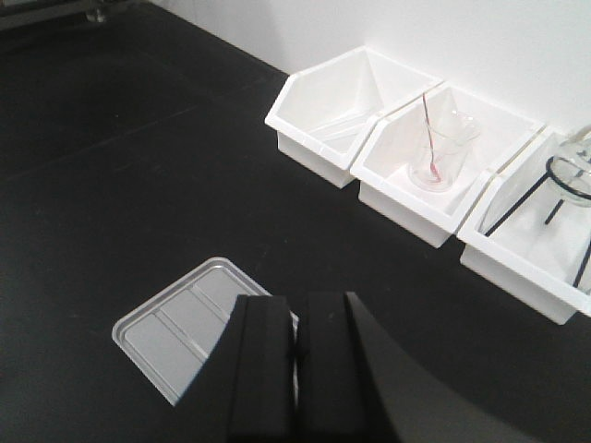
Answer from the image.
range delta point <462, 126> minus point <302, 293> (centimetres)	11.9
range delta point <259, 181> minus the silver tray located at <176, 324> (centimetres)	18.9
range delta point <338, 200> minus point <177, 282> (centimetres)	14.1
distance the silver tray located at <176, 324> to point <302, 293> (centimetres)	13.7
